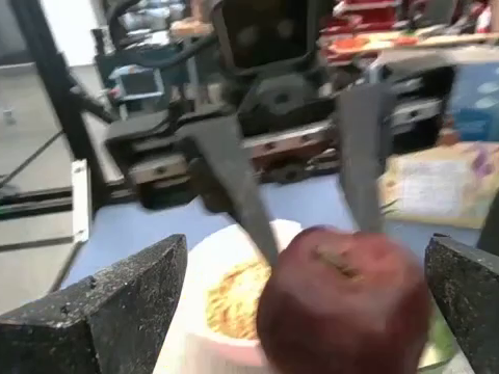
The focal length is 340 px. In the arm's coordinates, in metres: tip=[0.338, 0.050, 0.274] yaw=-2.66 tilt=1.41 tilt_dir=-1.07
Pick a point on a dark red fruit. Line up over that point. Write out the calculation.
Dark red fruit: at (344, 306)
Spot straight below the gripper: (304, 249)
Gap right in the image ~ 0.009 m
Gap up in the image ~ -0.021 m
Image right, in the arm's axes = (cos(yaw), sin(yaw)) = (cos(-2.66), sin(-2.66)) = (-0.886, -0.463)
Image up, in the arm's axes = (-sin(yaw), cos(yaw)) = (0.463, -0.886)
Move = gap right * image right + gap up * image up = 0.009 * (-0.886, -0.463) + (-0.021) * (0.463, -0.886) = (-0.018, 0.014) m
Goal = tip + move = (0.338, 0.050) + (-0.018, 0.014) = (0.320, 0.064) m
Distance to move = sqrt((-0.018)**2 + 0.014**2) = 0.023 m
Lined up already (within 0.02 m)? 0.023 >= 0.02, so no
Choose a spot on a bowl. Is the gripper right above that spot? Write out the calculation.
Bowl: at (226, 248)
Spot straight below the gripper: (304, 249)
Gap right in the image ~ -0.092 m
Gap up in the image ~ 0.251 m
Image right, in the arm's axes = (cos(yaw), sin(yaw)) = (cos(-2.66), sin(-2.66)) = (-0.886, -0.463)
Image up, in the arm's axes = (-sin(yaw), cos(yaw)) = (0.463, -0.886)
Move = gap right * image right + gap up * image up = -0.092 * (-0.886, -0.463) + 0.251 * (0.463, -0.886) = (0.198, -0.180) m
Goal = tip + move = (0.338, 0.050) + (0.198, -0.180) = (0.536, -0.130) m
Distance to move = sqrt(0.198**2 + (-0.180)**2) = 0.268 m
Lined up (within 0.02 m)? 0.268 >= 0.02, so no
